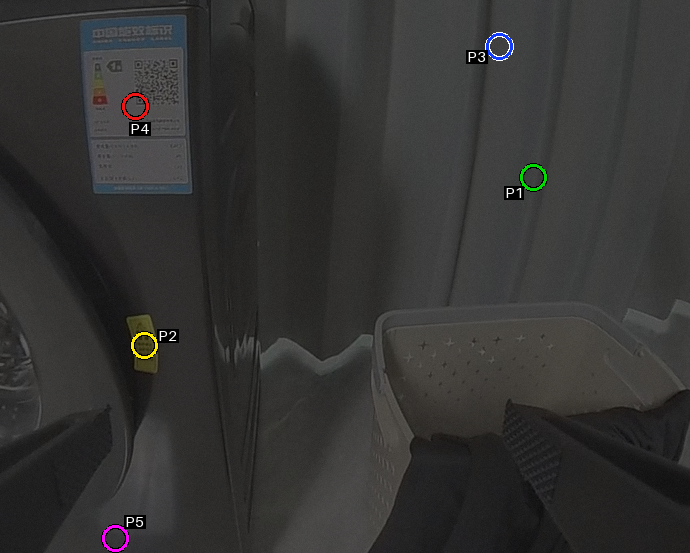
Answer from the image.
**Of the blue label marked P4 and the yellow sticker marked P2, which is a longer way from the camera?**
yellow sticker

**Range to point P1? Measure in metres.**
0.84

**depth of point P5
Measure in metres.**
0.44

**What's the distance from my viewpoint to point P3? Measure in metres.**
0.76

